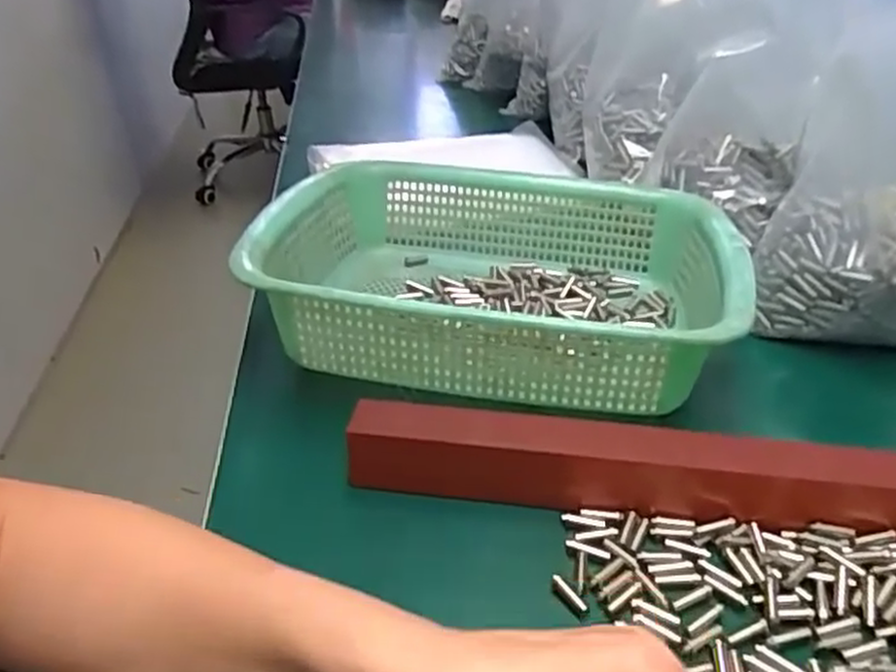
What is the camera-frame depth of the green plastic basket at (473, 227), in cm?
49.2
